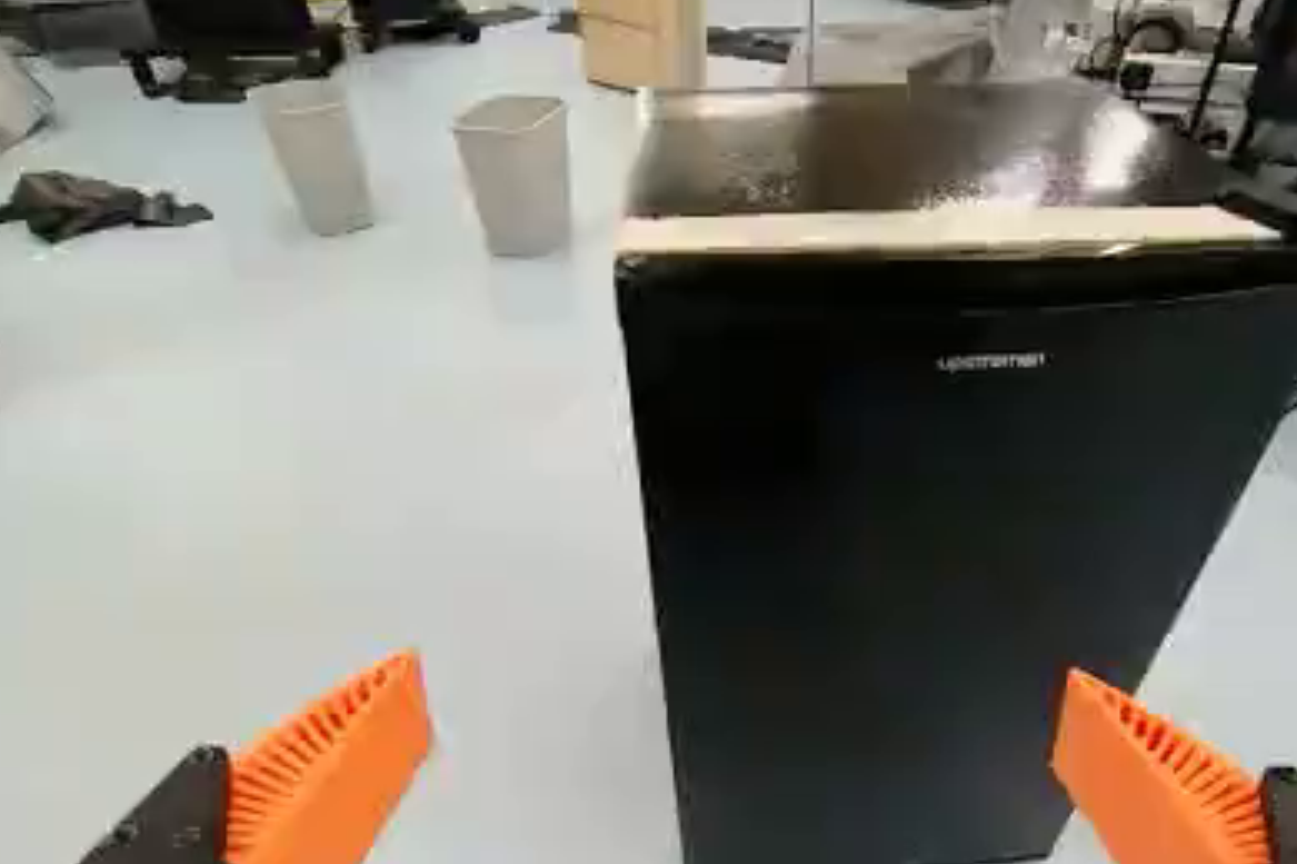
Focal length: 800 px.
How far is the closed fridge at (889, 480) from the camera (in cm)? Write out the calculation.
Actual size ≈ 45.4 cm
Endpoints: (643, 494), (1262, 459)
Apparent size = √((1262 - 643)² + (494 - 459)²) = 620 px
Depth = focal length × actual size / apparent size = 800 × 45.4 / 620 = 58.6 cm
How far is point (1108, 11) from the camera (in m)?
2.257
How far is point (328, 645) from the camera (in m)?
1.226
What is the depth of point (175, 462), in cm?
157.8
